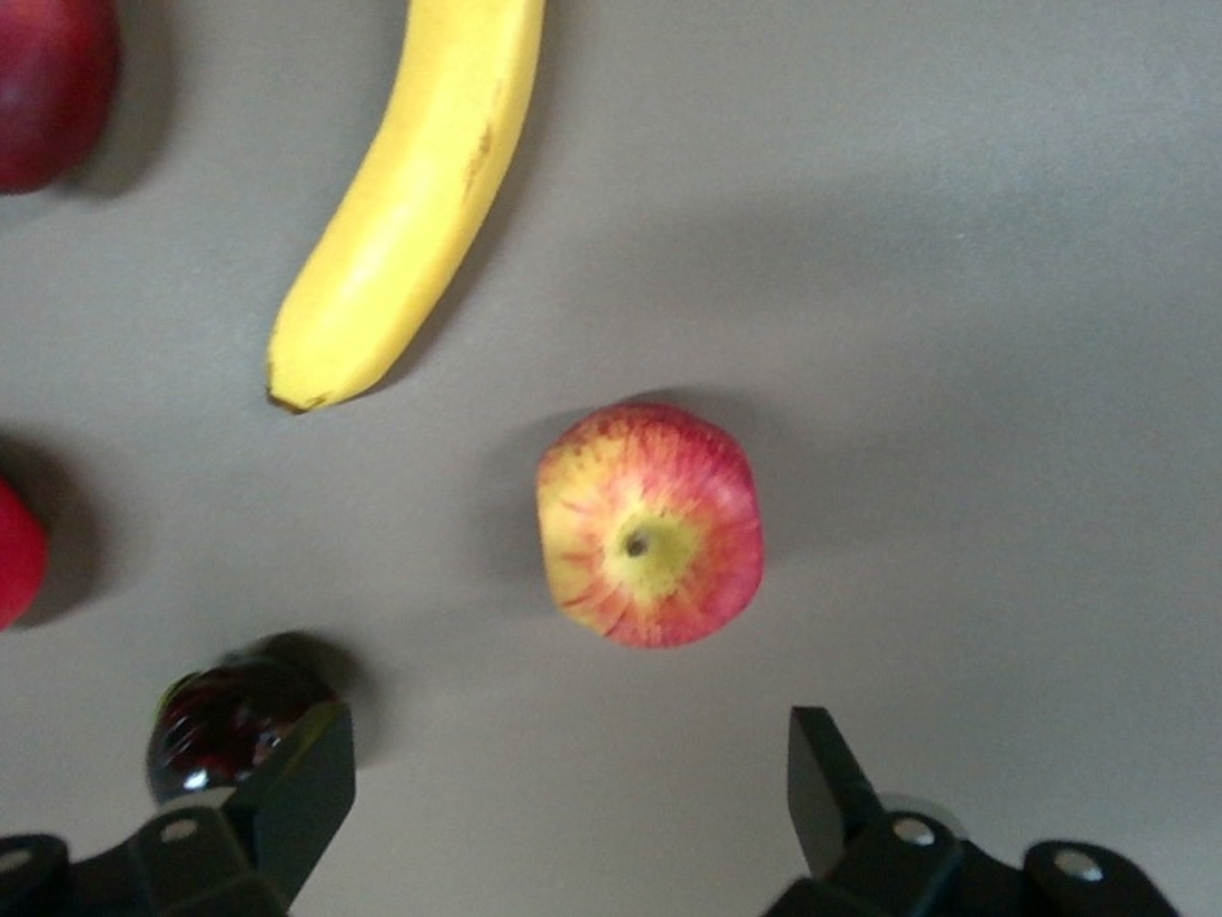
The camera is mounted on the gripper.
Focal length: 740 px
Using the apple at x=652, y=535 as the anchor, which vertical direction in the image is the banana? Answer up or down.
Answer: up
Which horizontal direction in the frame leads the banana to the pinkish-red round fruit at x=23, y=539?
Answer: left
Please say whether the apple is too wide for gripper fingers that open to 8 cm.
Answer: nope
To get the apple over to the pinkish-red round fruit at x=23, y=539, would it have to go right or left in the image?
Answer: left
